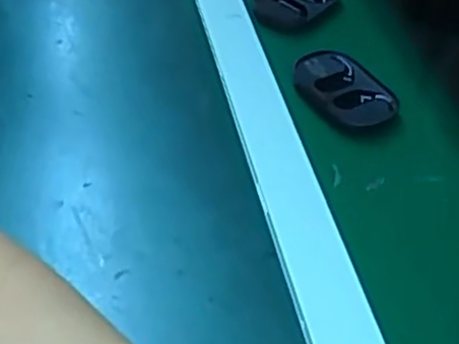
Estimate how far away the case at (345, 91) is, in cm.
55.1
